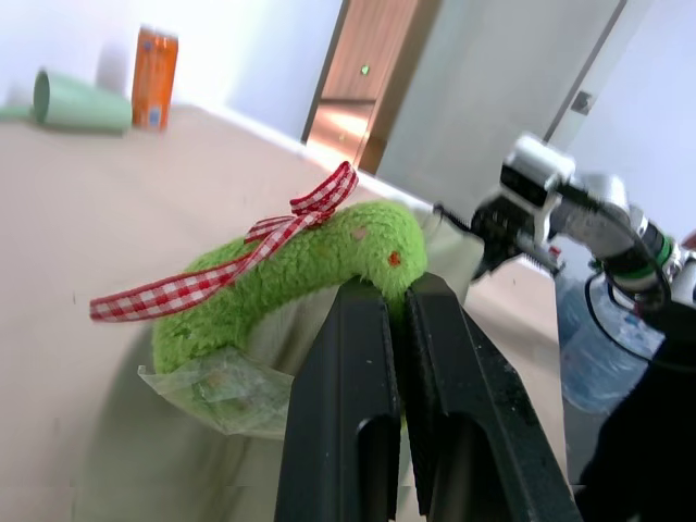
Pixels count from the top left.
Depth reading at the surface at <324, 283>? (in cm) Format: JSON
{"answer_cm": 9.9}
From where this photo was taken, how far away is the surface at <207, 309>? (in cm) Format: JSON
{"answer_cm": 11.2}
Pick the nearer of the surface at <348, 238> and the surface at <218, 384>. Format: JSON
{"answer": "surface at <348, 238>"}
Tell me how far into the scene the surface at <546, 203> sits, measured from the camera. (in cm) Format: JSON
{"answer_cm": 31.9}
